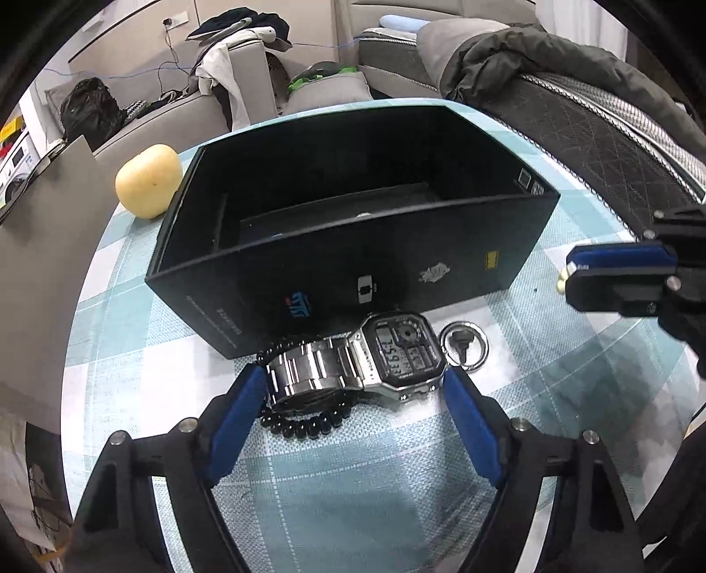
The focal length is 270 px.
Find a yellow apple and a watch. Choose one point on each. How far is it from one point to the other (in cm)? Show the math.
Yellow apple: pixel (148, 182), depth ≈ 17.8 cm
Watch: pixel (393, 357), depth ≈ 11.3 cm
Offset in the image plane ≈ 24.2 cm
Depth offset = 17.8 - 11.3 = 6.5 cm
Straight-line distance = sqrt(offset in the image plane^2 + depth offset^2) = sqrt(24.2^2 + 6.5^2) = 25.1 cm
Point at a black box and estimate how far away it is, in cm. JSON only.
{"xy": [425, 227], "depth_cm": 9.1}
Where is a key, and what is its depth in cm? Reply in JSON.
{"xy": [462, 339], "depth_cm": 13.1}
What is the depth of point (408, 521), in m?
0.087
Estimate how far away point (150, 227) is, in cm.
21.4
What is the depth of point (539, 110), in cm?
41.4
